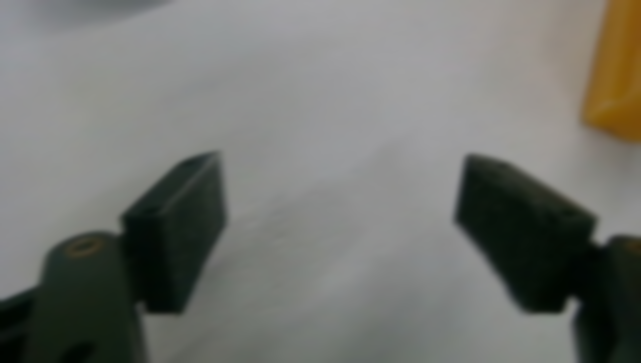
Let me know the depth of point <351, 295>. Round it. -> Depth: 5 inches.
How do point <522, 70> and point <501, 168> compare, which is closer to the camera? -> Going with point <501, 168>.
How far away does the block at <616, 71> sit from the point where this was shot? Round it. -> It's 6 inches away.
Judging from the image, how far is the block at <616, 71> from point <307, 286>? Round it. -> It's about 7 inches.
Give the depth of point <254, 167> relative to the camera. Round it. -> It's roughly 5 inches from the lens.
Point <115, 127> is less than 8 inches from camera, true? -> yes
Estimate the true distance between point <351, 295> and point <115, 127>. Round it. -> Around 5 inches.
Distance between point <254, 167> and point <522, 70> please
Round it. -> I'd say 6 inches.
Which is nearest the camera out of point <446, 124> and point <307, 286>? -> Point <307, 286> is closer.
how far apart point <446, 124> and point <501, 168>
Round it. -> Looks like 3 inches.
